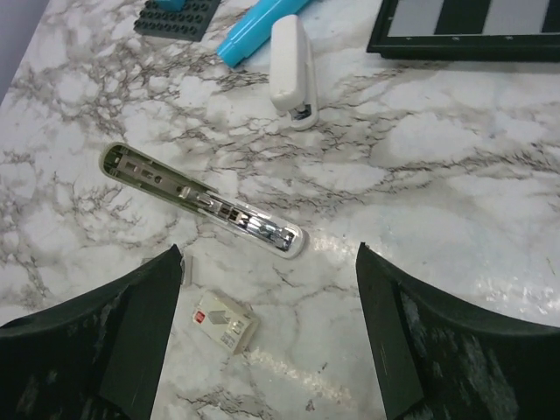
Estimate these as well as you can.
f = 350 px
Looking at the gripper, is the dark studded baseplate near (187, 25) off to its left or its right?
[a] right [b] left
[b]
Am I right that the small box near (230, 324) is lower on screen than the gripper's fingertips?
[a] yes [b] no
[a]
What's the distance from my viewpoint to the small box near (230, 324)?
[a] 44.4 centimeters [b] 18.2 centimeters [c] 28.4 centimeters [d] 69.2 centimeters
[c]
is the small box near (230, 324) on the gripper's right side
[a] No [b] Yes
[a]
